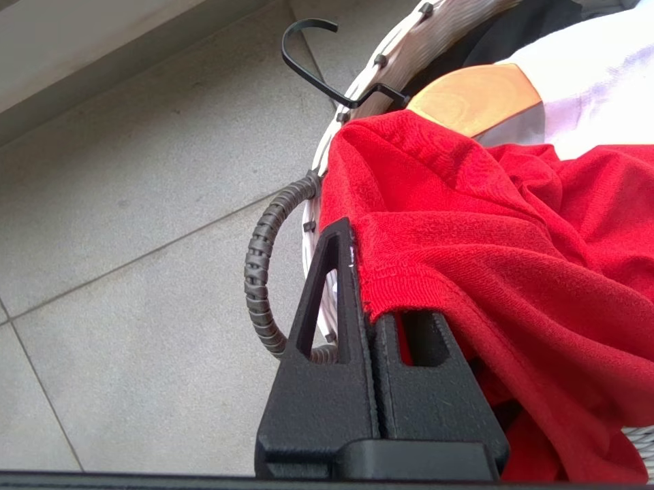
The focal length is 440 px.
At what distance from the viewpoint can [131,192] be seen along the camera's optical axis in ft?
2.282

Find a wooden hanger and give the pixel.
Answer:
(475, 101)

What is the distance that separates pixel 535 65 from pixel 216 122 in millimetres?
519

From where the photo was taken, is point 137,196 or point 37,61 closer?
point 37,61

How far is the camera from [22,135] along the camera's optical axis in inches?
27.11

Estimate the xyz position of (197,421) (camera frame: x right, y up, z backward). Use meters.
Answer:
(-0.210, -0.287, -0.714)

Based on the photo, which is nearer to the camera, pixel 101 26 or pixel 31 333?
pixel 101 26

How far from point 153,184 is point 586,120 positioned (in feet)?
1.985

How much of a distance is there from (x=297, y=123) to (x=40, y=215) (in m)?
0.439

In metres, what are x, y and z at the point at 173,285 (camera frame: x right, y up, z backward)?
(-0.243, -0.064, -0.703)

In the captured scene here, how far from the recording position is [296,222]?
677 mm

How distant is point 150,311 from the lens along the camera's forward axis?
0.707 meters

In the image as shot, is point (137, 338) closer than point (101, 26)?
No

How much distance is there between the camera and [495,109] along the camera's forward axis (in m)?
0.247

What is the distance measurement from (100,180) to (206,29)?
284mm

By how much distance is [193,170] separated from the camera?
2.251 ft

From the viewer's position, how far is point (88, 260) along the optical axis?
2.324 feet

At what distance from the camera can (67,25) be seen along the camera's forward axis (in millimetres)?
499
